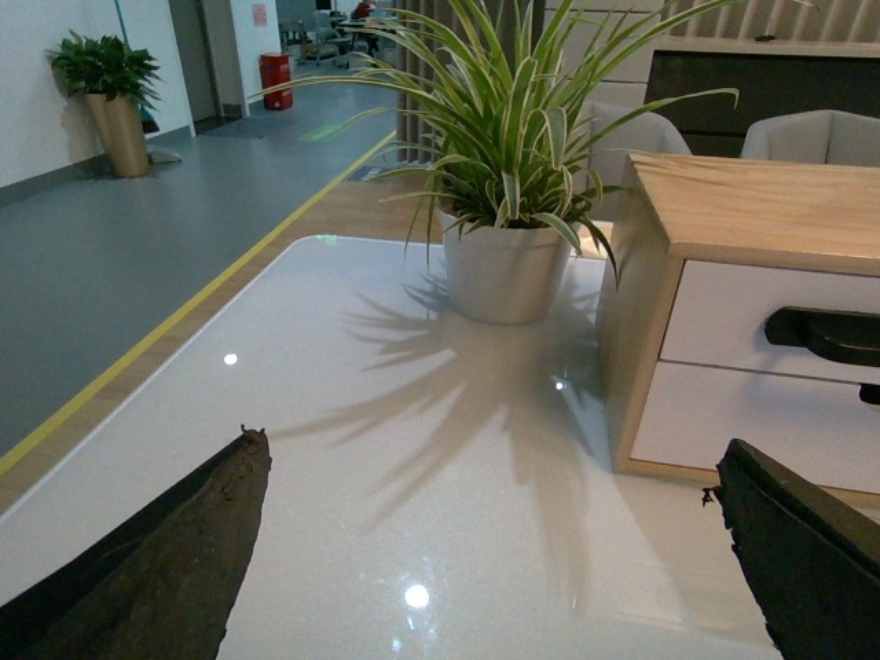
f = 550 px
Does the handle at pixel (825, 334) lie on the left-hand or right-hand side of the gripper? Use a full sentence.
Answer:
In this image, the handle at pixel (825, 334) sits on the gripper's right.
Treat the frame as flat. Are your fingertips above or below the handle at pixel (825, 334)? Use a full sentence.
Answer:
The fingertips appear below the handle at pixel (825, 334) in the frame.
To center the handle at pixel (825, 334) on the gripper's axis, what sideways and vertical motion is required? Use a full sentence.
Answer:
In the tool frame, pointing the fingers straight at the handle at pixel (825, 334) calls for a shift of 24.1 cm to the right and 10.4 cm down.
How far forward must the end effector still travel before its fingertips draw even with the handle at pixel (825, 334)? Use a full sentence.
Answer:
Moving straight along its axis, the tool tip reaches the level of the handle at pixel (825, 334) after 22.7 cm.
